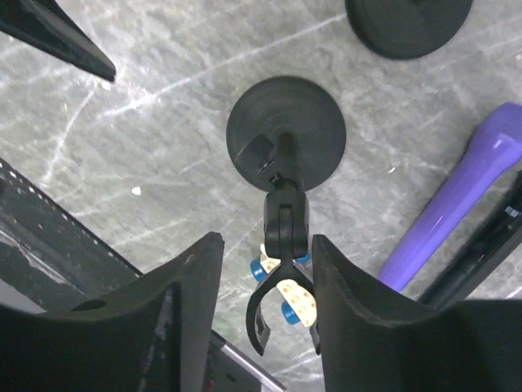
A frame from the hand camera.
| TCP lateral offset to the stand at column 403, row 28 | 0.112 m to the right |
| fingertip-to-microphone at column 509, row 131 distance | 0.270 m |
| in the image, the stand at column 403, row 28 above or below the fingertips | above |
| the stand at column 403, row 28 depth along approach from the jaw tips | 0.222 m |
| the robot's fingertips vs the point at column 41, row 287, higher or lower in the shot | higher |
